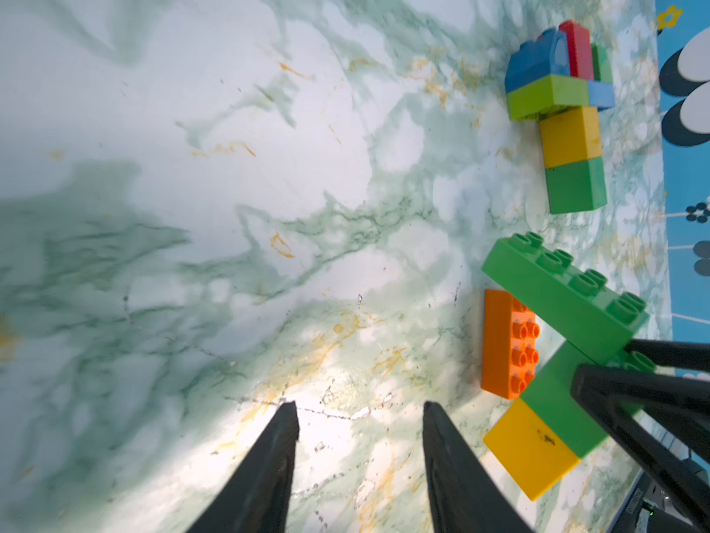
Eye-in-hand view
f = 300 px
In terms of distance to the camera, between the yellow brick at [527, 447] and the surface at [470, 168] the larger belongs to the surface at [470, 168].
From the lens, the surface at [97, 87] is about 0.092 m away.
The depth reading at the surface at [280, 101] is 0.125 m.
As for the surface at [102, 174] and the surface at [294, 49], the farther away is the surface at [294, 49].
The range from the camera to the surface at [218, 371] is 0.115 m.
